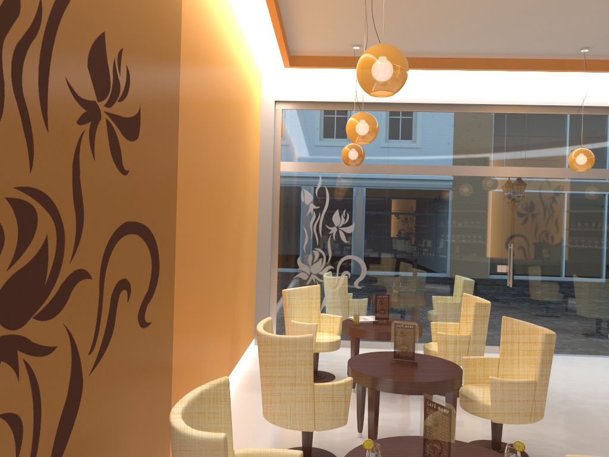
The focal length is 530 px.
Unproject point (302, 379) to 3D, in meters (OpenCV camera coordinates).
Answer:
(-0.01, 1.00, 3.51)

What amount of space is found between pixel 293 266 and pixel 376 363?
3.61m

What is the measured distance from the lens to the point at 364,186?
7548 mm

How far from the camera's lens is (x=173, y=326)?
3527 mm

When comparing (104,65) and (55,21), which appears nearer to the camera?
(55,21)

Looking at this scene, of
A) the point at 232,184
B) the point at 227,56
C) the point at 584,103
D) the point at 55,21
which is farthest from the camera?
the point at 584,103

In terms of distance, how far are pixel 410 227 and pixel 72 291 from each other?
5.94 meters

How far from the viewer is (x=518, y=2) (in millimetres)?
5213

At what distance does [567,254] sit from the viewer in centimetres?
742

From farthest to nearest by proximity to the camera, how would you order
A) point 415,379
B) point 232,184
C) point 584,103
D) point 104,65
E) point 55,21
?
point 584,103, point 232,184, point 415,379, point 104,65, point 55,21

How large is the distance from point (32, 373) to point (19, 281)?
1.13 feet

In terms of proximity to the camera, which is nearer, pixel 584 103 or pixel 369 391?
pixel 369 391

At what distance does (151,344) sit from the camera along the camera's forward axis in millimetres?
3090

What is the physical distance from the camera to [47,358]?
1941mm

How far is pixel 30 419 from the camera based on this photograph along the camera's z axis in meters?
1.83

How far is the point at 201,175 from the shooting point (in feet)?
13.8

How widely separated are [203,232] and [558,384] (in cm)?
448

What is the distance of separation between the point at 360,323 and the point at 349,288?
1.79 meters

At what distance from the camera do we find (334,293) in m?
7.58

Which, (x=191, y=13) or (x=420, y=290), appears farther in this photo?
(x=420, y=290)

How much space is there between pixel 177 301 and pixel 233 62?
2.82 m

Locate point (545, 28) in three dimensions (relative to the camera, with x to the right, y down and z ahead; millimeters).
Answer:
(2674, -2224, 5862)

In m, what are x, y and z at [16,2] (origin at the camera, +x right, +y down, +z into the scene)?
(-0.92, -0.73, 1.69)
